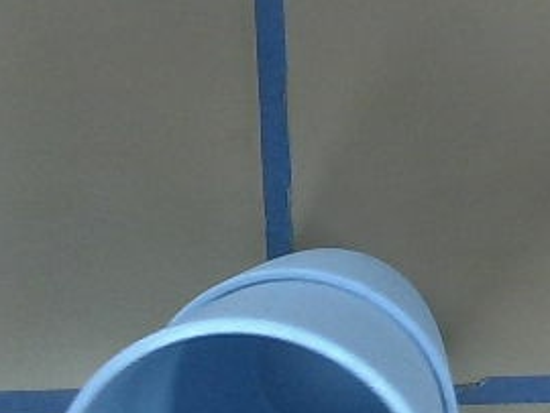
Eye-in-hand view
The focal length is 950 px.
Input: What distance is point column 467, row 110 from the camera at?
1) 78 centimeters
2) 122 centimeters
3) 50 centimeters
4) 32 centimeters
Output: 4) 32 centimeters
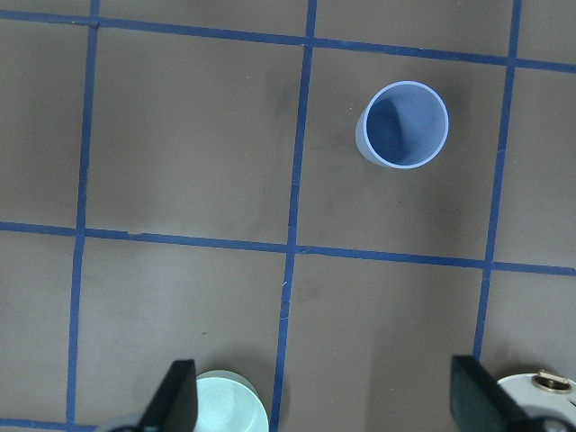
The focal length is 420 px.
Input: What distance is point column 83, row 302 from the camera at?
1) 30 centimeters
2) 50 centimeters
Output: 2) 50 centimeters
